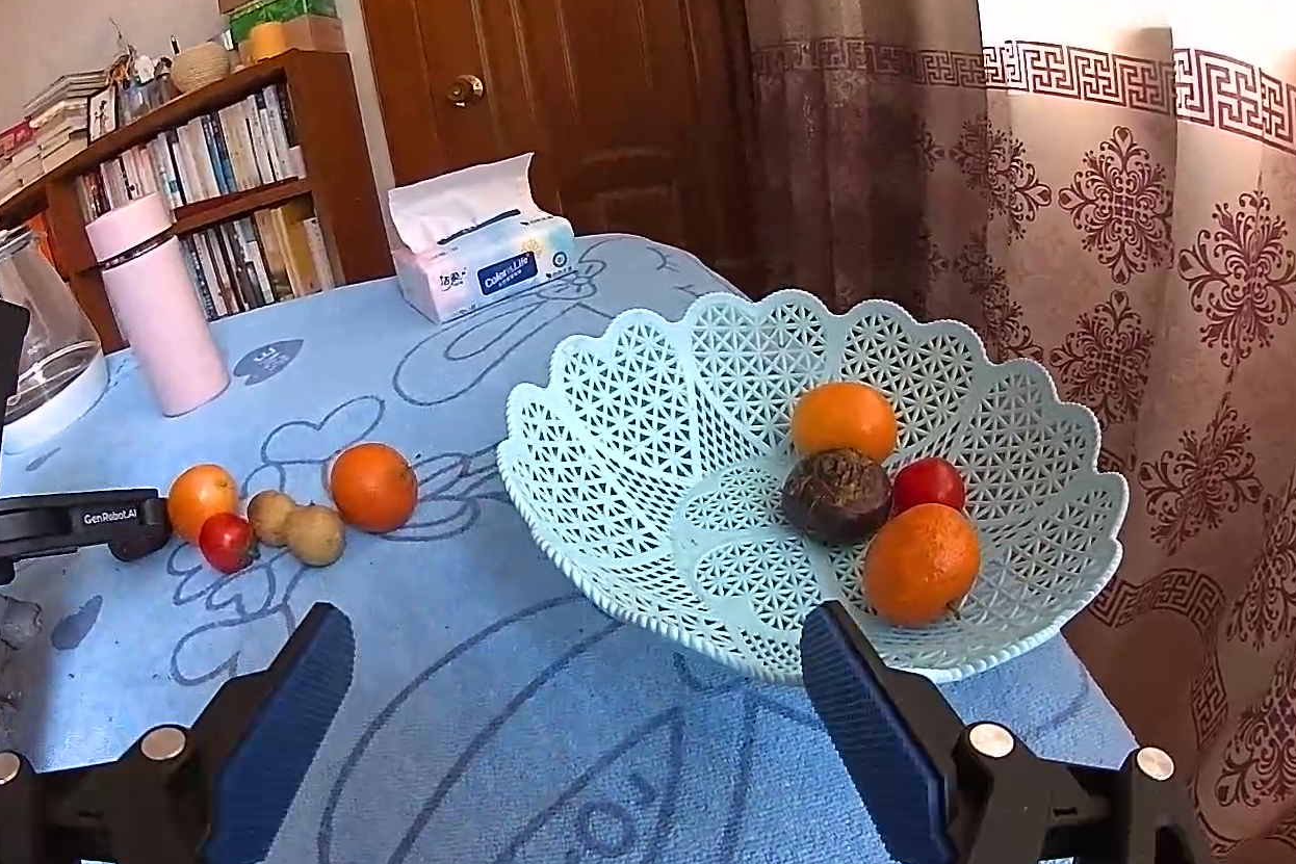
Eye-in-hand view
Input: If a robot asked for the rightmost of the tissue pack at (x=476, y=244) and the orange at (x=922, y=564) picked the tissue pack at (x=476, y=244), did it make a mistake?
Output: Yes
Input: If the arm must grab whichever item is horizontally nearer the left edge of the image, which does it take, the tissue pack at (x=476, y=244) or the orange at (x=922, y=564)?
Output: The tissue pack
Input: If you ran a tape measure from the lens to each object, which of the dark fruit at (x=835, y=493) or the tissue pack at (x=476, y=244) would give the smaller reading?
Output: The dark fruit
